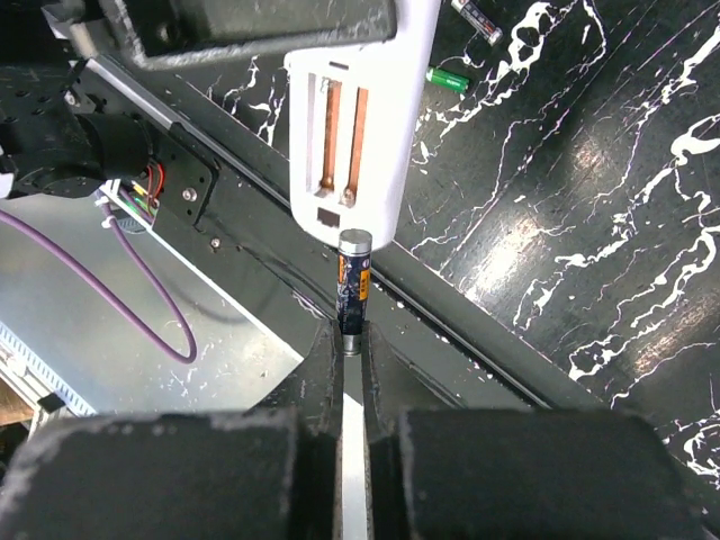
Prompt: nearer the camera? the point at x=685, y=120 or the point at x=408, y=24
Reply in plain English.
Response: Weighing the point at x=685, y=120 against the point at x=408, y=24 for camera distance, the nearer is the point at x=408, y=24.

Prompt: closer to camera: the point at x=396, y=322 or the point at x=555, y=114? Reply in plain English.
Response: Out of the point at x=396, y=322 and the point at x=555, y=114, closest to the camera is the point at x=555, y=114.

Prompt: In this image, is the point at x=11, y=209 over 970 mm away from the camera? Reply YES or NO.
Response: NO

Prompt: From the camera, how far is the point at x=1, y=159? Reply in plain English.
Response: The camera is separated from the point at x=1, y=159 by 312 mm.

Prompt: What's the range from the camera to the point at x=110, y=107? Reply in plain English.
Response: The point at x=110, y=107 appears at a camera distance of 451 mm.

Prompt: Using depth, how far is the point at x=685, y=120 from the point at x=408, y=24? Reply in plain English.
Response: As the crow flies, the point at x=685, y=120 to the point at x=408, y=24 is 255 mm.

